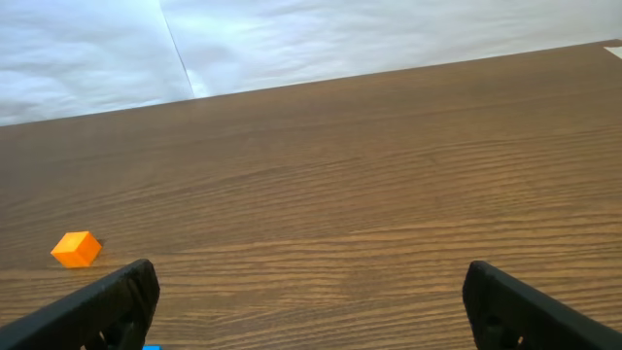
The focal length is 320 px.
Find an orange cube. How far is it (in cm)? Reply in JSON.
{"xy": [77, 247], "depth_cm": 31.7}
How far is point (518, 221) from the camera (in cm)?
30.2
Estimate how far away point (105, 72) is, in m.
0.597
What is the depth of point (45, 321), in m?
0.066
